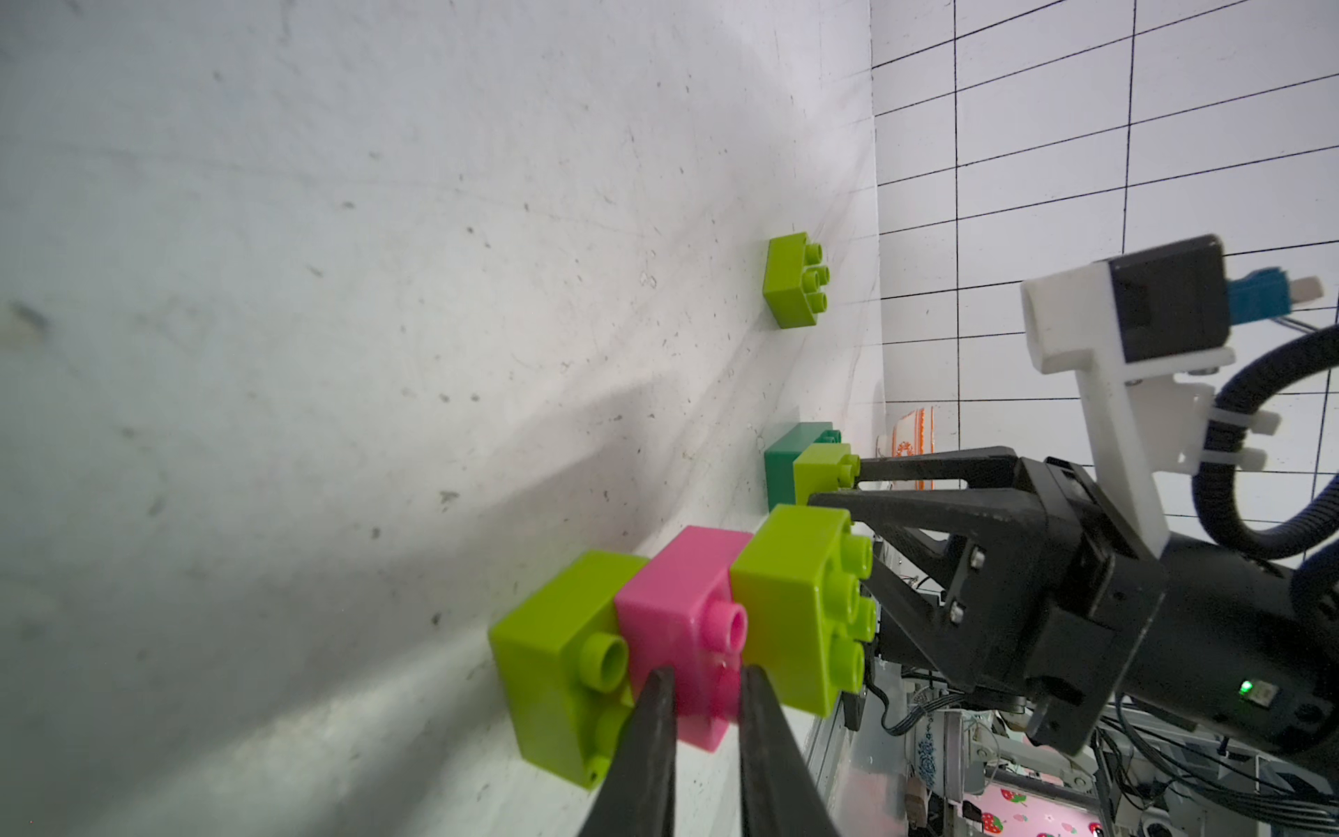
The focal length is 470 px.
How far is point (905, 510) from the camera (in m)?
0.173
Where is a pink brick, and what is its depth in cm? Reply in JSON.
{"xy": [683, 616], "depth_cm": 8.8}
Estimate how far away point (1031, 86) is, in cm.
53.3
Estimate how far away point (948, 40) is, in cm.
56.3
